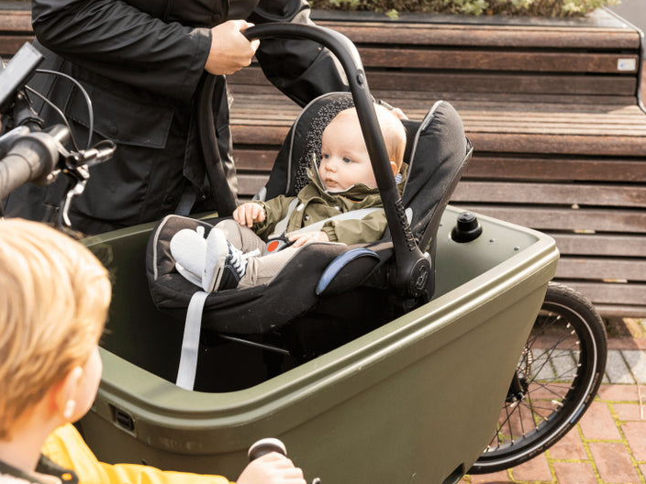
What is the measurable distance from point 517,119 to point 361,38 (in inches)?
32.0

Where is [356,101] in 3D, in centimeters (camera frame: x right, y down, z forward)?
(7, -29, 163)

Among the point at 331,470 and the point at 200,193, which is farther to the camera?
the point at 200,193

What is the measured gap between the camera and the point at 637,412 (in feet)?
9.89

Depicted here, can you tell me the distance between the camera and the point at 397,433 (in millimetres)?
1722

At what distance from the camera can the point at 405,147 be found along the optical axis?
2200 mm

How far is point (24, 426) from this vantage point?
3.08 feet

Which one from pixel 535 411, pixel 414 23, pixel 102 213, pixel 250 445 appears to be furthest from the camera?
pixel 414 23

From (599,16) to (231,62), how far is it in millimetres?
2858

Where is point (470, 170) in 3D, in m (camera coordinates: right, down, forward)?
(0.64, -0.31, 3.42)

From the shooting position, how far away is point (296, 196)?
2.32m

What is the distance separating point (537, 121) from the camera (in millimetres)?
3496

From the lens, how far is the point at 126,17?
1888 millimetres

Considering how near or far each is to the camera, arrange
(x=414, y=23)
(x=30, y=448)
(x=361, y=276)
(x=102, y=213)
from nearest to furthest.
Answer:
(x=30, y=448), (x=361, y=276), (x=102, y=213), (x=414, y=23)

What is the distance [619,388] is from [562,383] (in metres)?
0.24

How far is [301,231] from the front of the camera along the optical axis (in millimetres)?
2095

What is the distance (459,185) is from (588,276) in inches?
28.4

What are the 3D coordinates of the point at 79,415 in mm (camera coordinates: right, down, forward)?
(-319, 228, 1021)

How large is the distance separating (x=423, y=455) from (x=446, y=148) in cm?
75

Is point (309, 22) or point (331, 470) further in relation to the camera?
point (309, 22)

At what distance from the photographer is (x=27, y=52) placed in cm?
138

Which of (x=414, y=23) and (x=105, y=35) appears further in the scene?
(x=414, y=23)

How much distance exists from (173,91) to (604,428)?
201cm
